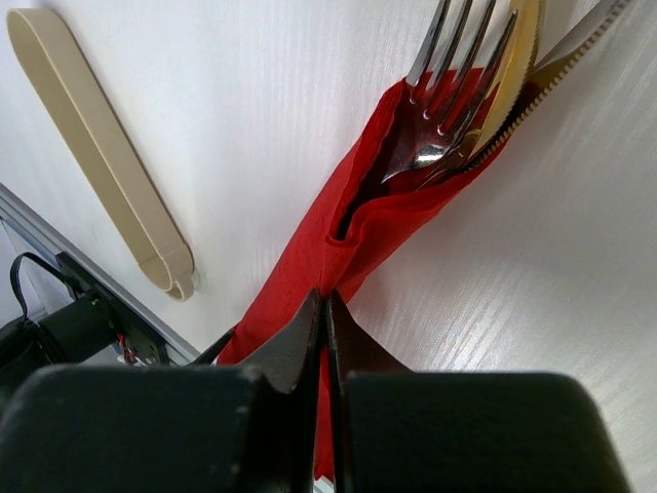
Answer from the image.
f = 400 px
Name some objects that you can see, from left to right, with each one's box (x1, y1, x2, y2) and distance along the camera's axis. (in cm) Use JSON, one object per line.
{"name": "beige plastic tray", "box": [7, 8, 194, 301], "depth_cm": 23.3}
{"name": "silver metal fork", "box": [381, 0, 517, 183], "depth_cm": 11.4}
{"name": "metal knife", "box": [462, 0, 631, 170], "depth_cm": 10.0}

